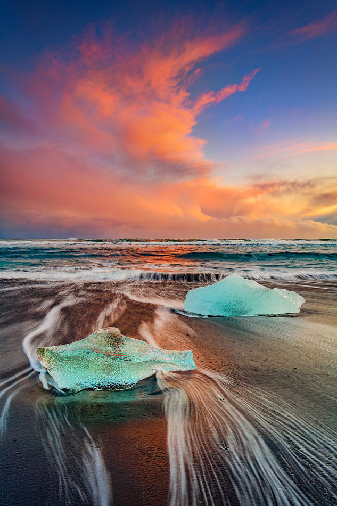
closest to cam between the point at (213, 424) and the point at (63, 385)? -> The point at (213, 424)
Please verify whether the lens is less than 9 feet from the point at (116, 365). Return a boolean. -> True
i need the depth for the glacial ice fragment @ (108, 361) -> About 5.0 feet
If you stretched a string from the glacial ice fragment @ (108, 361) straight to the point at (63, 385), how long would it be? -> About 0.9 feet
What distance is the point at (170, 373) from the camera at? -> About 5.4 feet
